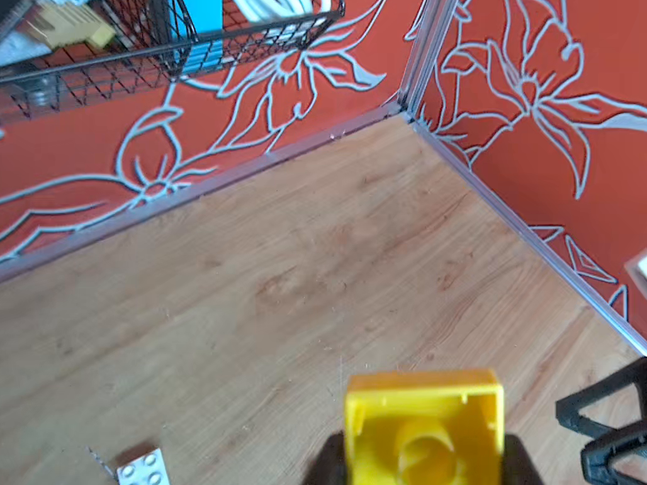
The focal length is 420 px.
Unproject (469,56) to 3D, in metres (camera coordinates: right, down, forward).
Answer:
(0.245, -0.295, 0.664)

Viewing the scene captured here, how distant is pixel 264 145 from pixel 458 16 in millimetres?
371

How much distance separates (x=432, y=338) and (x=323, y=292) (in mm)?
147

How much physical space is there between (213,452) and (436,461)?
1.316ft

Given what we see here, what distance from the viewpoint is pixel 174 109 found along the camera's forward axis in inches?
20.82

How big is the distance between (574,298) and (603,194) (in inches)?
6.23

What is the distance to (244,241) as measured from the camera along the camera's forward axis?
570 mm

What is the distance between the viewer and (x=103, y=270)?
20.78 inches

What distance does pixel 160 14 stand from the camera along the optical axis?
10.71 inches

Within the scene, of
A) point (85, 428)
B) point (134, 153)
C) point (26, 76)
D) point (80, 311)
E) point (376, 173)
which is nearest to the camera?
point (26, 76)

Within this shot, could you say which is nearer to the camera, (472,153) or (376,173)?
(376,173)

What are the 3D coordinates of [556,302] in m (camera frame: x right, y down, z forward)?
(0.349, 0.085, 0.578)

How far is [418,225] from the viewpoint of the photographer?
621 millimetres

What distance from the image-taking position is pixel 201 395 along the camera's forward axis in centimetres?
46.9

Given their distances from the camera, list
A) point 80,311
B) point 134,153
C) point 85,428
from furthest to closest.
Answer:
point 134,153, point 80,311, point 85,428

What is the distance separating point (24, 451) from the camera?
17.11 inches

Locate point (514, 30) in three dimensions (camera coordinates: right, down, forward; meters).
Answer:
(0.289, -0.304, 0.582)

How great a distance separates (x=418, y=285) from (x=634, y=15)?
43.1cm

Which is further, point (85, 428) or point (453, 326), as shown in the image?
point (453, 326)

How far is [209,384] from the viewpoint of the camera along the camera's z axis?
47.5 cm

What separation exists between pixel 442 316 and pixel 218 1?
422 mm

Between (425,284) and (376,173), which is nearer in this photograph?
(425,284)

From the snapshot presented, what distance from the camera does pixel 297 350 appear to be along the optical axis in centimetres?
50.3
